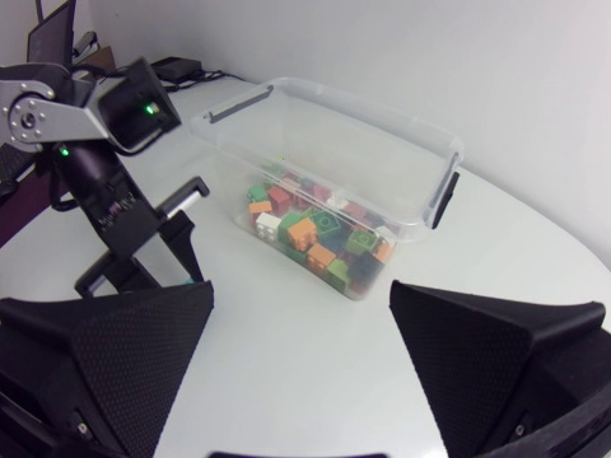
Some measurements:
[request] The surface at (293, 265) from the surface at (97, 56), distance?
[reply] Roughly 2204 millimetres
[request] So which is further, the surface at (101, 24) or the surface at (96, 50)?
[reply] The surface at (101, 24)
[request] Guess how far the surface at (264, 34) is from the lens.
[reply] Roughly 694 millimetres
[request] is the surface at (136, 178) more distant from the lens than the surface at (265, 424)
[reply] Yes
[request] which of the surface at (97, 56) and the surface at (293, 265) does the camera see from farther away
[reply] The surface at (97, 56)
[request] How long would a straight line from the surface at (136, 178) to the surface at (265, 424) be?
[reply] Roughly 492 millimetres
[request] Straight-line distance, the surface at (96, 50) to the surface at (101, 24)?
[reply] Roughly 1041 millimetres
